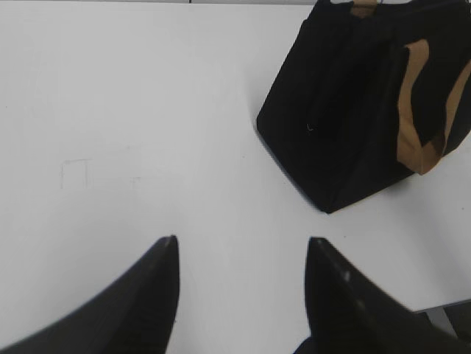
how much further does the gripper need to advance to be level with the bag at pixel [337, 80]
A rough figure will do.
About 22 centimetres.
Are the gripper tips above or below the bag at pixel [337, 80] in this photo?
Below.
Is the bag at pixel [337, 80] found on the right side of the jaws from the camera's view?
yes
